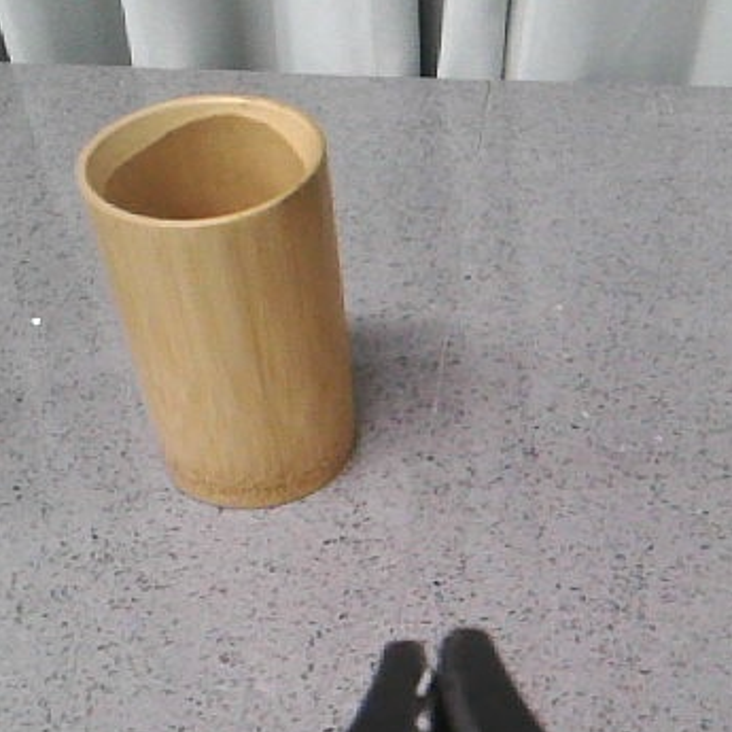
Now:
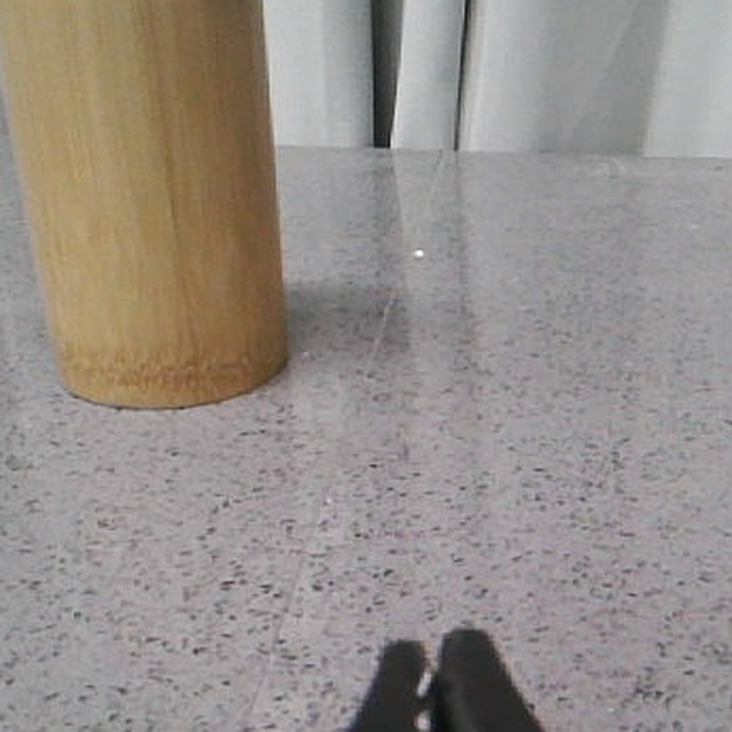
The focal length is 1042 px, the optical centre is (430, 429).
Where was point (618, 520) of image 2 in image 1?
[638, 654]
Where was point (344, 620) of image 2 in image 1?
out of view
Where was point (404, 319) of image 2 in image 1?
[457, 373]
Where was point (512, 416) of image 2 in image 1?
[553, 515]
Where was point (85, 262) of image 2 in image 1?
[187, 415]
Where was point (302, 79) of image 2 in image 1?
[347, 5]
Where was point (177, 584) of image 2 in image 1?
out of view
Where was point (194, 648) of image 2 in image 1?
out of view
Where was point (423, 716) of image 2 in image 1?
on the gripper
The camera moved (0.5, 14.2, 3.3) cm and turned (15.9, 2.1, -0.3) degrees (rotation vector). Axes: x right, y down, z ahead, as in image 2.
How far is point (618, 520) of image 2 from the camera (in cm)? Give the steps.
Match in image 1: (638, 654)
Lens distortion: small
Corrected for the turn = (638, 654) rotated by (-15.9, -2.1, 0.3) degrees = (616, 983)
Parallax in y = 983 - 520 = 463 px
Pixels from centre = 983 - 429 = 554 px
Depth = (focal length × move down - pixels from centre × move ahead) / parallax = (1042 × 14.2 - 554 × 3.3) / 463 = (14796.4 - 1828.2) / 463 = 12968.2 / 463 = 28.0 cm
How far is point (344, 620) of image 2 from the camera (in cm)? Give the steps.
Match in image 1: out of view, so can't triangulate
Depth by eye ≈ 24.2 cm
